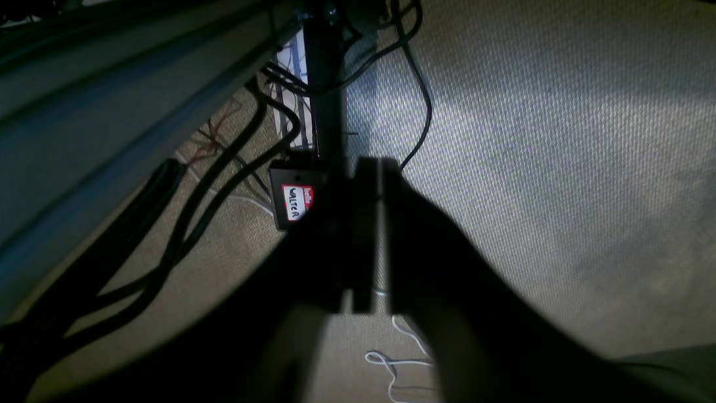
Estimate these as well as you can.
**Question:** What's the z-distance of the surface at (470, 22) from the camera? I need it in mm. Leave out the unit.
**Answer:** 592

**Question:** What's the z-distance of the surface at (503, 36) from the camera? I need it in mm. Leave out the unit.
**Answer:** 599

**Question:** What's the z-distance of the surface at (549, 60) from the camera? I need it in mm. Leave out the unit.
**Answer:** 613

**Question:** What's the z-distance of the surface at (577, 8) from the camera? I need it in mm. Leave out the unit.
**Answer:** 568

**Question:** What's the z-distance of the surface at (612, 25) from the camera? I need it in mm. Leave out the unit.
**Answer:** 575

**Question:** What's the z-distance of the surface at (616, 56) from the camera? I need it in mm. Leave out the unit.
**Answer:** 600

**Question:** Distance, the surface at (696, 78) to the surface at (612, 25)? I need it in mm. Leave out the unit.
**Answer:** 195

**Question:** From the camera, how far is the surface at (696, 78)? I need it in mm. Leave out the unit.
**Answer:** 606

